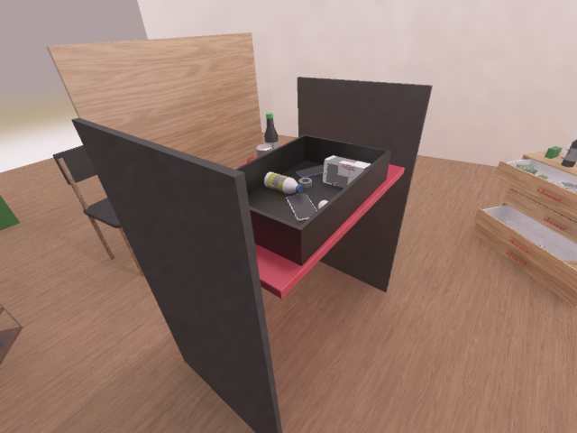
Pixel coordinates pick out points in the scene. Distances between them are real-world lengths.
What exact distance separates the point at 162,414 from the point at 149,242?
0.924 m

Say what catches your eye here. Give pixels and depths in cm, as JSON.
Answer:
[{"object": "box", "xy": [342, 170], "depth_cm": 104.2}, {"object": "phone", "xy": [310, 171], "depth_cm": 119.7}, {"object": "bottle", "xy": [282, 183], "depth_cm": 103.3}]

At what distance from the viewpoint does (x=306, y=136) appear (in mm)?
1254

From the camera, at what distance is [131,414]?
1273 millimetres

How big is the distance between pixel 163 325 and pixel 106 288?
1.936 ft

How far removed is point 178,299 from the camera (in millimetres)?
965

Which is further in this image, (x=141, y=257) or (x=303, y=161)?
(x=303, y=161)

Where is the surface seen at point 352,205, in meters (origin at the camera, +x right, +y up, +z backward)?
(0.205, 0.036, -0.906)

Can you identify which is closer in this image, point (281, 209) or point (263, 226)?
point (263, 226)

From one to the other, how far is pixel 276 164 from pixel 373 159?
1.280 feet

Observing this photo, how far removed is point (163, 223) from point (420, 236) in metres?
2.040

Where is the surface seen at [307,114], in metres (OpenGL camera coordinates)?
(0.105, 0.553, -1.517)

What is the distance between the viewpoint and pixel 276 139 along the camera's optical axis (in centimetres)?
121.5

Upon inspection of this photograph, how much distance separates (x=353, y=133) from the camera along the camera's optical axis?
140.4 centimetres

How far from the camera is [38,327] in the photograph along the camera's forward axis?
168.5cm

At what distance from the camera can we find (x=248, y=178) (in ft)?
3.427

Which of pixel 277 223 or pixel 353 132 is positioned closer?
pixel 277 223

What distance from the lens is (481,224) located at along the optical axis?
81.74 inches
